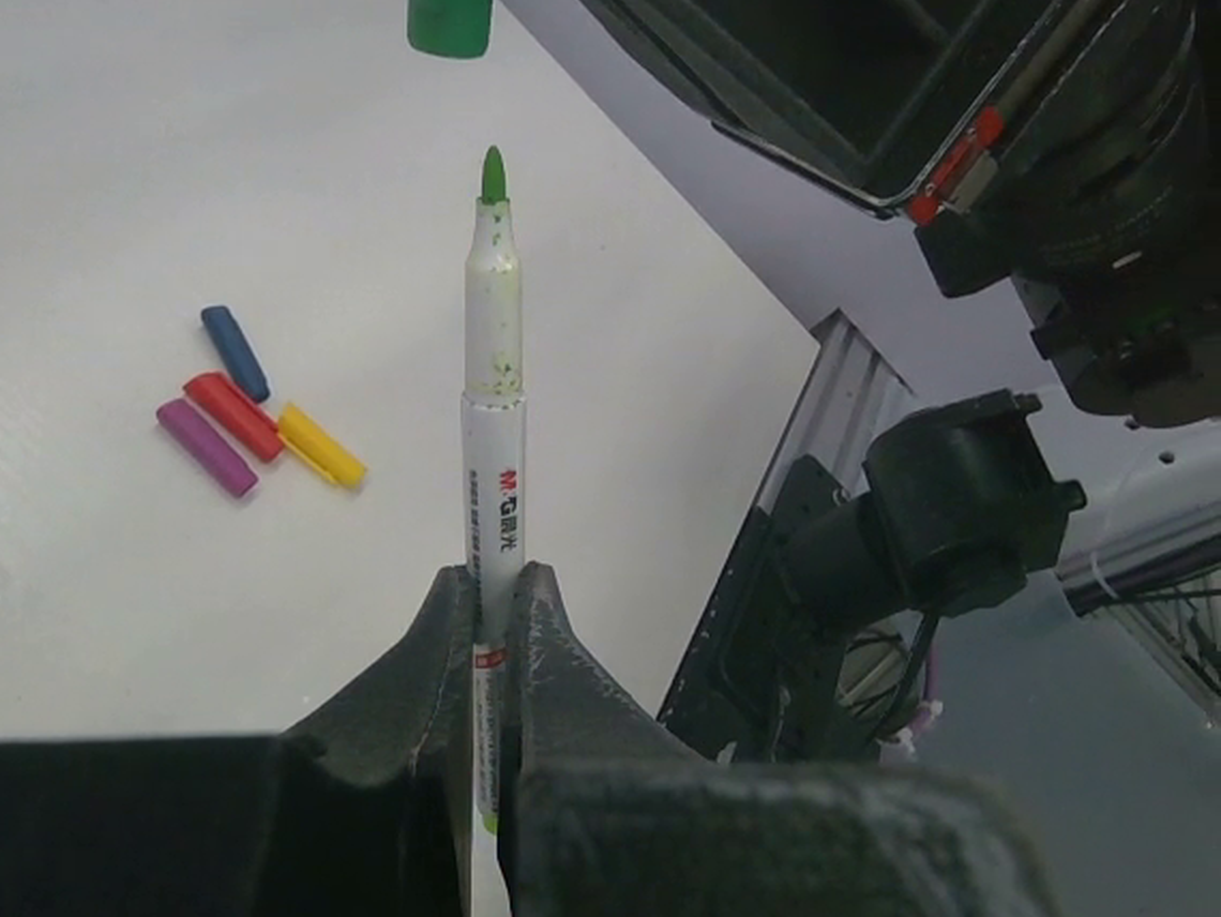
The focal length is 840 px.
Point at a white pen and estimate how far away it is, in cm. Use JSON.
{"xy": [495, 399], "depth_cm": 12.3}
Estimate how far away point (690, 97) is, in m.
0.15
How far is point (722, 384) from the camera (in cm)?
54.1
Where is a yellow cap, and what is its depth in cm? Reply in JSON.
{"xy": [309, 442], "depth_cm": 32.6}
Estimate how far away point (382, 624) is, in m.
0.32
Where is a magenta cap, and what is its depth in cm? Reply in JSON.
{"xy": [176, 414], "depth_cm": 29.8}
